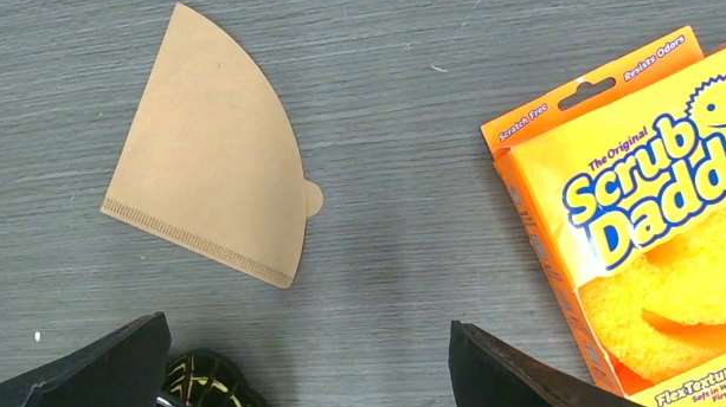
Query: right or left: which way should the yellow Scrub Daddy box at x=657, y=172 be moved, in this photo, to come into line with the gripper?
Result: left
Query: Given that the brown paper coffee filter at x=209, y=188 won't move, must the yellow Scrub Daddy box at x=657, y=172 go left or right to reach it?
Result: left
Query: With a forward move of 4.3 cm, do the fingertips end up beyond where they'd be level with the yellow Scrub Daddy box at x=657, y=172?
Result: no
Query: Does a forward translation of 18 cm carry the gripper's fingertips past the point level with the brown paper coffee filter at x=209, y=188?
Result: yes
